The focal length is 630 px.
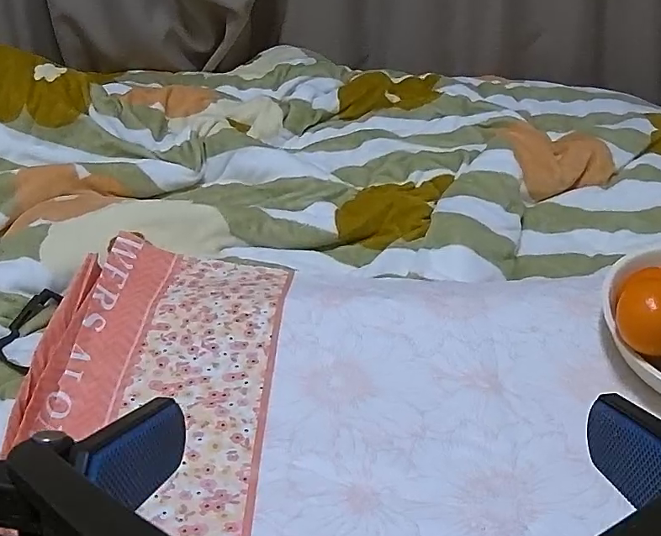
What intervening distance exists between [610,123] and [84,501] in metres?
1.310

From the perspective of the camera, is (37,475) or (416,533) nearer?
(37,475)

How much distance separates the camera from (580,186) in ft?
3.354

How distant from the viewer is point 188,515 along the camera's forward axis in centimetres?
36.6

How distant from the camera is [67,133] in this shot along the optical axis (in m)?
1.064

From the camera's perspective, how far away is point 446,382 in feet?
1.473

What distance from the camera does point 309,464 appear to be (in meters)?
0.397

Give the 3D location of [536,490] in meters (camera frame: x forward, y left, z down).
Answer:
(0.369, -0.129, 0.143)

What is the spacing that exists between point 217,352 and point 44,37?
1314mm

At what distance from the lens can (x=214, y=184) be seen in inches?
41.55

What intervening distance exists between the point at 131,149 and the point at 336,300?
69.5 centimetres

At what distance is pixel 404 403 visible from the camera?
0.436 metres

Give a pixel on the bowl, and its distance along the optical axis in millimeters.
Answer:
(638, 368), 413 millimeters

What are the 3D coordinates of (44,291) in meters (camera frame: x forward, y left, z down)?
(0.833, 0.410, 0.034)

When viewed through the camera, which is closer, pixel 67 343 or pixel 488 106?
pixel 67 343

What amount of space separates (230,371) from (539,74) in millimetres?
1366

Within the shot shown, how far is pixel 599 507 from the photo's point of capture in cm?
35.4

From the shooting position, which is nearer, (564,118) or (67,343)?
(67,343)
